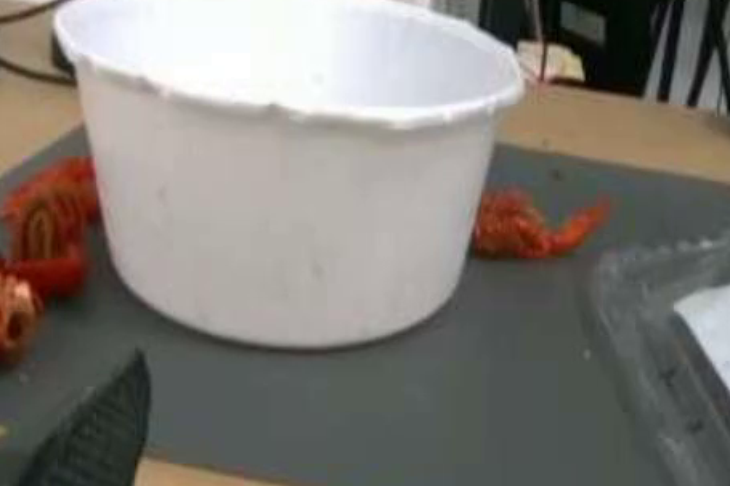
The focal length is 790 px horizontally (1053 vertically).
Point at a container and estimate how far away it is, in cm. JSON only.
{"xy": [294, 137], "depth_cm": 30.3}
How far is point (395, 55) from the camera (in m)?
0.48
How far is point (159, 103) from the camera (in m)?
0.31
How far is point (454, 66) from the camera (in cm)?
45.6
